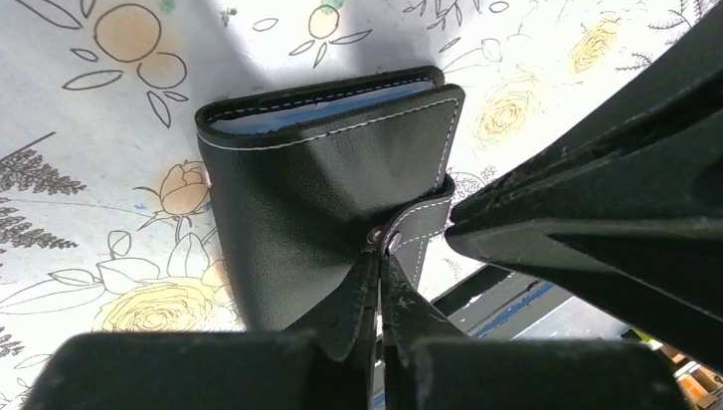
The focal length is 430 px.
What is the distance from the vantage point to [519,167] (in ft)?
0.319

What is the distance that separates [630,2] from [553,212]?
123 millimetres

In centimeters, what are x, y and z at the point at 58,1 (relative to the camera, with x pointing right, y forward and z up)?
(-5.6, 8.1, 3.8)

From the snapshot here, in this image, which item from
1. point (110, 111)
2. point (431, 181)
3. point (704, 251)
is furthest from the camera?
point (431, 181)

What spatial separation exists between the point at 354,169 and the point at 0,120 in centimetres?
7.8

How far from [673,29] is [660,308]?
0.488 ft

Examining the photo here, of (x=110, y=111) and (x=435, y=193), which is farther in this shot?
(x=435, y=193)

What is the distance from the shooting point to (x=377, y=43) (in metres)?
0.117

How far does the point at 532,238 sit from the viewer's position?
3.72 inches

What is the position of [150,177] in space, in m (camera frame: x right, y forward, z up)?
(-0.055, 0.114, 0.007)

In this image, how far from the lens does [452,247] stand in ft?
0.394

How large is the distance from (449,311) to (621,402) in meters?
0.250

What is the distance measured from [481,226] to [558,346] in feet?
0.237

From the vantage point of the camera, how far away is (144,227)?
123mm

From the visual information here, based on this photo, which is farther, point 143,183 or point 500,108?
point 500,108

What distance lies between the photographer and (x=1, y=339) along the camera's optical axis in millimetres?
126

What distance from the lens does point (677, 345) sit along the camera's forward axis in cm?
8.8

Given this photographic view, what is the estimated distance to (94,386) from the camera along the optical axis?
32 millimetres

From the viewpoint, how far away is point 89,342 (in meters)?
0.035

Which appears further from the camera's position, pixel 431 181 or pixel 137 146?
pixel 431 181

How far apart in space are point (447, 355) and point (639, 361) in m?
0.015

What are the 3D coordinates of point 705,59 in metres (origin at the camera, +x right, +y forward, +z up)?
(0.051, 0.060, 0.021)

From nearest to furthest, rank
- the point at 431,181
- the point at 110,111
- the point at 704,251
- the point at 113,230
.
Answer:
1. the point at 704,251
2. the point at 110,111
3. the point at 113,230
4. the point at 431,181
